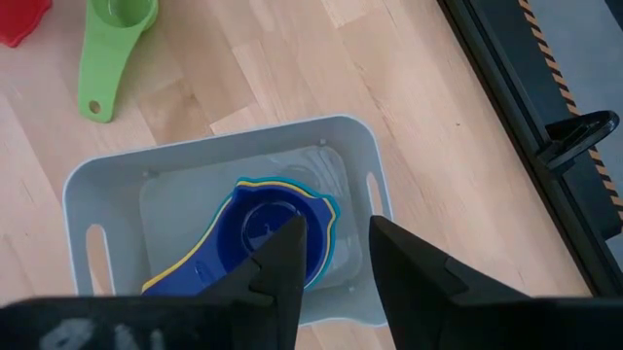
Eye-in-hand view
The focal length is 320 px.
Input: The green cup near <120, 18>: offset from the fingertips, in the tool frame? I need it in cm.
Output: 17.2cm left / 8.6cm up / 19.4cm forward
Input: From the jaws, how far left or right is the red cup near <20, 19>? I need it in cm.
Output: 25.2cm left
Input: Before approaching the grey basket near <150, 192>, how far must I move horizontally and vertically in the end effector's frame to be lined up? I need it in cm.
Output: 14.7cm left / 5.1cm down
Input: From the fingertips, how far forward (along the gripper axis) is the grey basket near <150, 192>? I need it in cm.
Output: approx. 14.6cm
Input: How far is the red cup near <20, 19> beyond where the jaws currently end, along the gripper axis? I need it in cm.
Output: approx. 19.1cm
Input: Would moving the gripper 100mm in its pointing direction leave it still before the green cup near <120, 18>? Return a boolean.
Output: true
